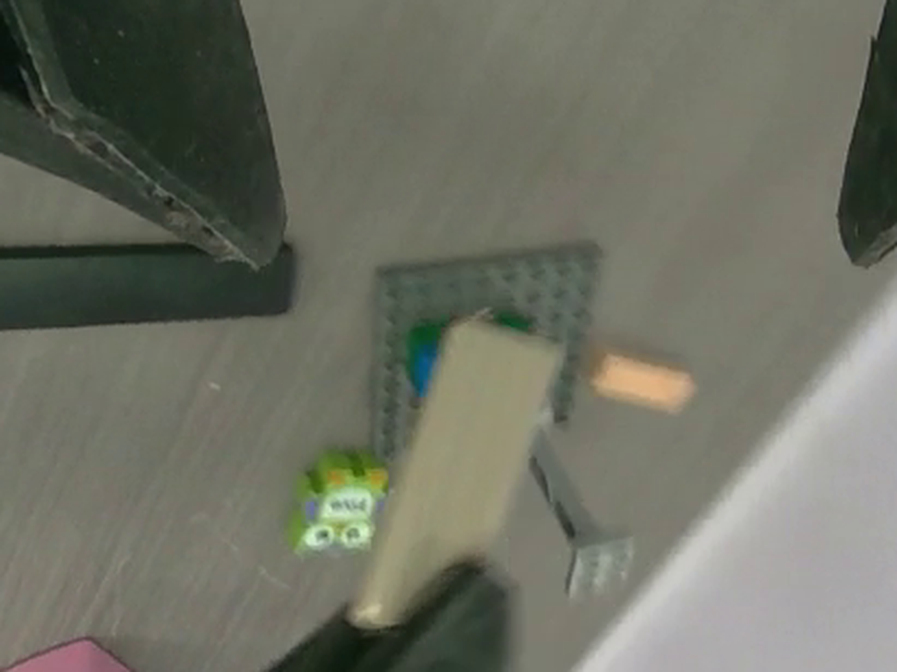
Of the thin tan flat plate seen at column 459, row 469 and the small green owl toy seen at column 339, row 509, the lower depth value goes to the thin tan flat plate.
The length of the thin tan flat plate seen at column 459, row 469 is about 5.5 cm.
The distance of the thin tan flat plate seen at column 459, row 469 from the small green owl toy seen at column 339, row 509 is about 40.7 cm.
